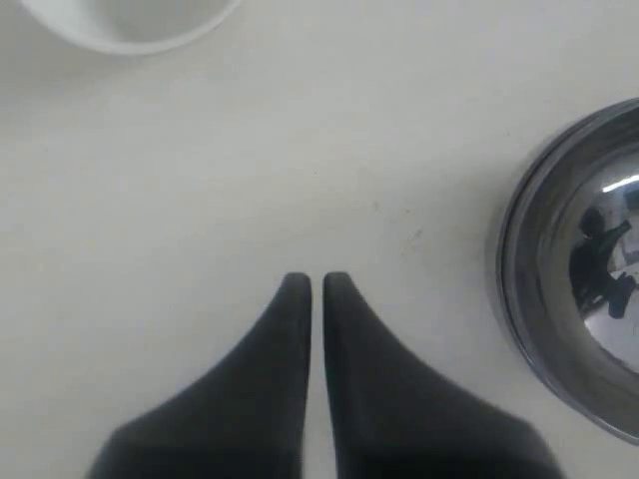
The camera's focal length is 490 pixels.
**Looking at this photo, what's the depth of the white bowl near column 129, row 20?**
27.5 cm or so.

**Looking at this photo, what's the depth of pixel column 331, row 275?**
26.2 cm or so.

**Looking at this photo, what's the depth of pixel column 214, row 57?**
27.3 cm or so.

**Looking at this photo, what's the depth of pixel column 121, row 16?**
27.6 cm or so.

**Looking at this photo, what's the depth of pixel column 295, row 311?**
10.0 cm or so.

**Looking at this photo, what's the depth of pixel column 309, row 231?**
26.7 cm or so.

